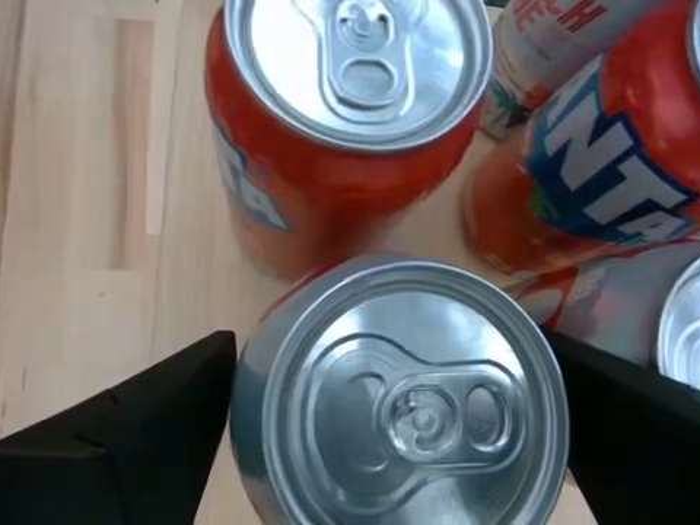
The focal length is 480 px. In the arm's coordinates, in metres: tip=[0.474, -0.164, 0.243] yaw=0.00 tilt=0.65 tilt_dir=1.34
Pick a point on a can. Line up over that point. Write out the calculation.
Can: at (400, 394)
Spot straight below the gripper: (390, 346)
Offset right in the picture ≈ -0.006 m, ignoring height (the point only appears right of the landing spot because of the viewpoint)
Offset up in the picture ≈ -0.010 m
Picture right, in the arm's axes = (cos(yaw), sin(yaw)) = (cos(0.00), sin(0.00)) = (1.000, 0.000)
Picture up, in the arm's axes = (-sin(yaw), cos(yaw)) = (0.000, 1.000)
Move = offset right × picture right + offset up × picture up = -0.006 × (1.000, 0.000) + (-0.010) × (0.000, 1.000) = (-0.006, -0.010) m
Target = tip + move = (0.474, -0.164) + (-0.006, -0.010) = (0.468, -0.174) m
Distance to move = √((-0.006)² + (-0.010)²) = 0.012 m
Lined up already (within 0.02 m)? 0.012 < 0.02, so yes
